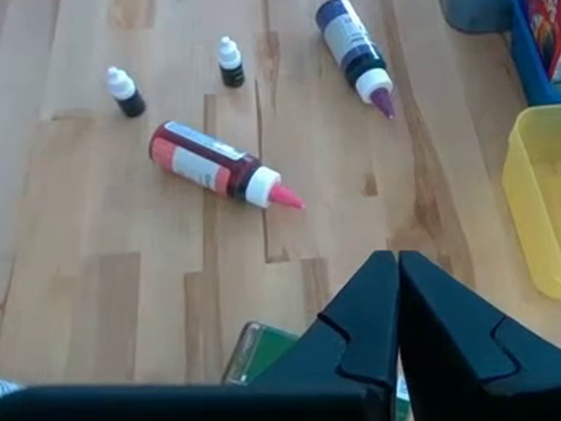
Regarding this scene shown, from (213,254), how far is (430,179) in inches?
6.70

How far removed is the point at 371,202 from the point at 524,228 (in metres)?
0.111

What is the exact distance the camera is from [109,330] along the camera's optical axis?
0.371 metres

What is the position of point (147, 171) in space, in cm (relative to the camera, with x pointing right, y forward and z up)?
(-10.0, 42.1, 3.0)

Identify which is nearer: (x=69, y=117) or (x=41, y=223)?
(x=41, y=223)

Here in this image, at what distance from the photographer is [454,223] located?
14.88 inches

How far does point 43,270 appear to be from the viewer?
0.394 metres

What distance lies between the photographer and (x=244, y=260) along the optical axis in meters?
0.382

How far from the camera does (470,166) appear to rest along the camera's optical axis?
1.300 ft

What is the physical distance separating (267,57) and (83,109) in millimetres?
156

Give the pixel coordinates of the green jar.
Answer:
(264, 351)

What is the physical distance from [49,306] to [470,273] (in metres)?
0.290

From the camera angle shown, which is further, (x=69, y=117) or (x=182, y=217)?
(x=69, y=117)

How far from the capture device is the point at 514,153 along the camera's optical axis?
34.0cm

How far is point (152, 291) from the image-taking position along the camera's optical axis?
1.245 ft

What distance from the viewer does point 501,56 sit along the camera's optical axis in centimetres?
43.9

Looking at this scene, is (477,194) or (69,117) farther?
(69,117)

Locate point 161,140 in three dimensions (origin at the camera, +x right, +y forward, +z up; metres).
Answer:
(-0.083, 0.391, 0.050)
